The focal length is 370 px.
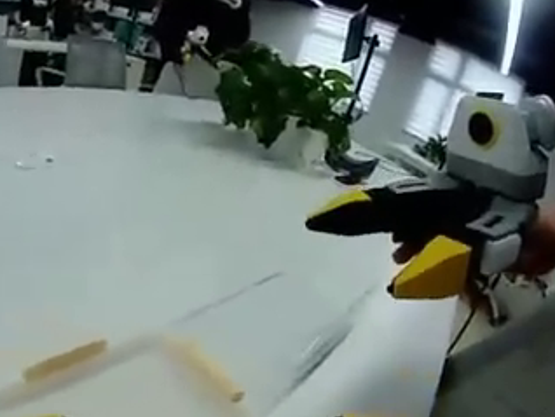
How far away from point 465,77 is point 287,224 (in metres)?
5.468

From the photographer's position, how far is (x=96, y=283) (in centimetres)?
29.1

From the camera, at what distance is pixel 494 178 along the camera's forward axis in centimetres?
23.4

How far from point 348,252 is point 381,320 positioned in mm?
162

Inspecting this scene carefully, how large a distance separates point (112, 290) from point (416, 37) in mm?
5909

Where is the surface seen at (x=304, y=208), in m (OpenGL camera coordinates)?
(0.049, 0.000, -0.675)

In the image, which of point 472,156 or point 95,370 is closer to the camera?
point 95,370

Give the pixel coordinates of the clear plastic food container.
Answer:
(107,410)

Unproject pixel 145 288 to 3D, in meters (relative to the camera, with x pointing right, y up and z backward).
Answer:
(-0.118, -0.072, -0.312)

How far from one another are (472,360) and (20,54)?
3.193 metres

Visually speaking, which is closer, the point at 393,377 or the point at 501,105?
the point at 501,105

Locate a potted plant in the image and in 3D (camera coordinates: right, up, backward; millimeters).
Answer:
[281, 98], at (15, 252, -825)

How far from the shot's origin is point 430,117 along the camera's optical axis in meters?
5.118

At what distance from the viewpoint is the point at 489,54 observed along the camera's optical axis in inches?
176.61

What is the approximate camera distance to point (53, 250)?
0.304 meters

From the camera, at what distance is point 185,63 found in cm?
148.9

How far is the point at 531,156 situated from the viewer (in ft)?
0.698

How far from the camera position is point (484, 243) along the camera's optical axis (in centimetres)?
18.8

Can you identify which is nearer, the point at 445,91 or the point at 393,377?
the point at 393,377

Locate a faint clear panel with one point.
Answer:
(257, 316)
